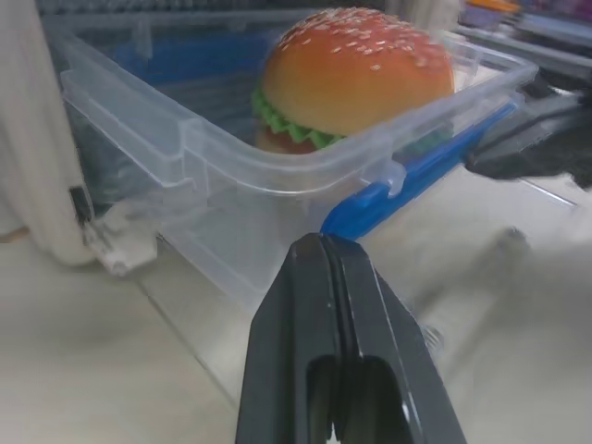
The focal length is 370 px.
From this vantage point, how far off is pixel 513,142?
14.6 cm
From this vantage point, how far off is pixel 297,327?
5.9 cm
From this vantage point, how far off is pixel 354,205?
10.5 cm
From this vantage point, how far off is pixel 488,385?
15.2 cm
From this vantage point, how far off is pixel 414,261?
20.3 cm
